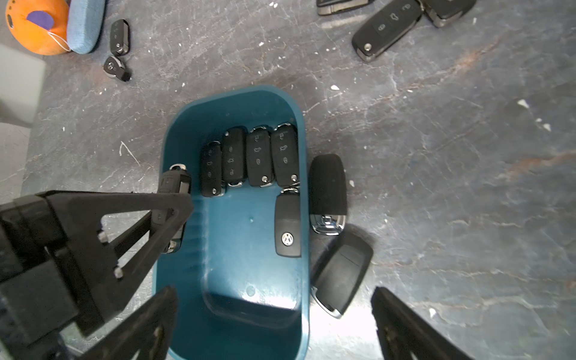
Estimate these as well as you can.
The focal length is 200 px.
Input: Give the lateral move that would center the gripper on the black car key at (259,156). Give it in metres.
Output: left 0.02
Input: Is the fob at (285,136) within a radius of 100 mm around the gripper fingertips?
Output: No.
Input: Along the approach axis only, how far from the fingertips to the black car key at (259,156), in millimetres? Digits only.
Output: 160
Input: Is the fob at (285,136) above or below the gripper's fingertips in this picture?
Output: Above.
